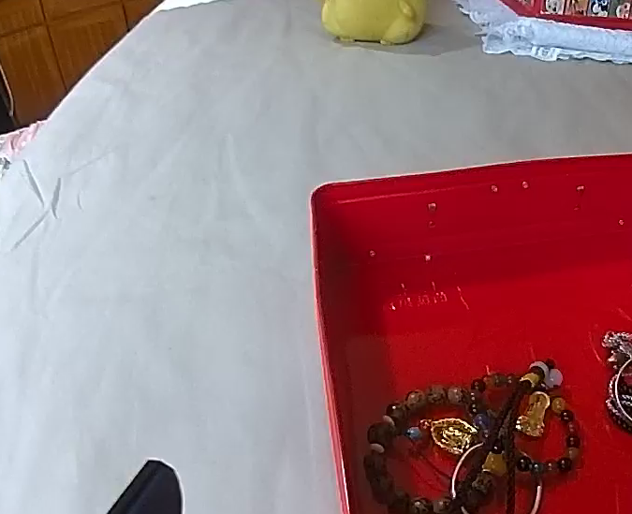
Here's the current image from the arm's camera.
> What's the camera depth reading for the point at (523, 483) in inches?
9.8 inches.
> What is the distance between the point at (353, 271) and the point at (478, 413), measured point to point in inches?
5.1 inches.
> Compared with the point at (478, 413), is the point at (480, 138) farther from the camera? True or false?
True.
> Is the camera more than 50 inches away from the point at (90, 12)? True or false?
True.
